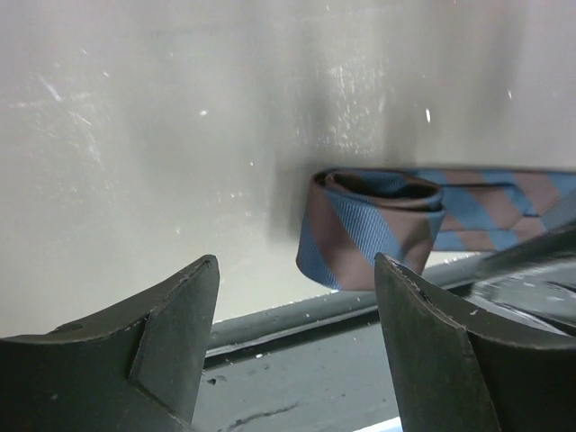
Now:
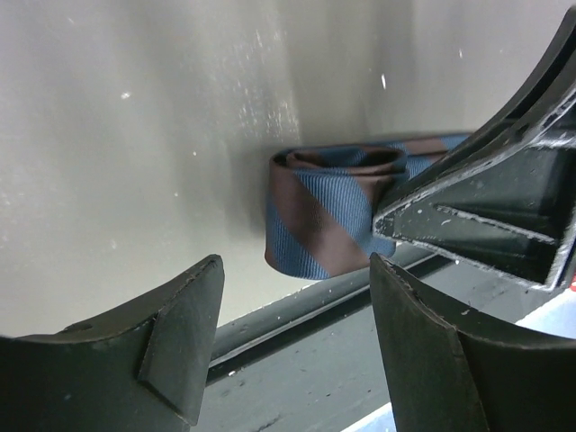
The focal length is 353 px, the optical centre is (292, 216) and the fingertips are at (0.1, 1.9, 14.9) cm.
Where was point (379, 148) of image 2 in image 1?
[419, 181]
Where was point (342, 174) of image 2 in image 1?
[368, 203]
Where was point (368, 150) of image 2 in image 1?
[408, 181]
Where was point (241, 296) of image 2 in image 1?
[275, 290]
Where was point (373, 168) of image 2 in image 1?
[402, 202]
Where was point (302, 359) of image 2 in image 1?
[323, 357]
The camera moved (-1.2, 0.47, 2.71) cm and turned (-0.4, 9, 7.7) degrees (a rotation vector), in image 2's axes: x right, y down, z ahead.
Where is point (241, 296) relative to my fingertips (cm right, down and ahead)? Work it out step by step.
Match in image 1: (275, 290)
Lens distortion: small
Without the rotation = (275, 290) rotated by (0.4, -9, -7.7) degrees = (229, 294)
Disparity in x = 229 − 241 = -12 px
Pixels from centre = 229 − 292 = -63 px
Depth = (focal length × move right − pixels from centre × move ahead) ÷ disparity = (353 × (-1.2) − (-63) × 2.71) ÷ (-12) = (-423.6 − (-170.73)) ÷ (-12) = -252.87 ÷ (-12) = 21.1 cm
Right of the camera = (x − centre x) × depth ÷ focal length = (241 − 292) × 21.1 ÷ 353 = -3.0 cm
Down from the camera = (y − centre y) × depth ÷ focal length = (296 − 216) × 21.1 ÷ 353 = 4.8 cm
From the fingertips = (right, down, depth) − fingertips = (-3.0, 4.8, 21.1) − (0.1, 1.9, 14.9) = (-3.1, 2.9, 6.2) cm
Between the fingers? no
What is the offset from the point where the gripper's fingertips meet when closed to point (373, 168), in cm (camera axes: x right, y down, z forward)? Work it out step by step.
Match in image 1: (402, 202)
Lens distortion: small
Without the rotation = (402, 202) rotated by (0.4, -9, -7.7) degrees = (341, 190)
Disparity in x = 341 − 373 = -32 px
Pixels from centre = 341 − 292 = 49 px
Depth = (focal length × move right − pixels from centre × move ahead) ÷ disparity = (353 × (-1.2) − 49 × 2.71) ÷ (-32) = (-423.6 − 132.79) ÷ (-32) = -556.39 ÷ (-32) = 17.4 cm
Right of the camera = (x − centre x) × depth ÷ focal length = (373 − 292) × 17.4 ÷ 353 = 4.0 cm
Down from the camera = (y − centre y) × depth ÷ focal length = (168 − 216) × 17.4 ÷ 353 = -2.4 cm
From the fingertips = (right, down, depth) − fingertips = (4.0, -2.4, 17.4) − (0.1, 1.9, 14.9) = (3.9, -4.3, 2.5) cm
Between the fingers? no
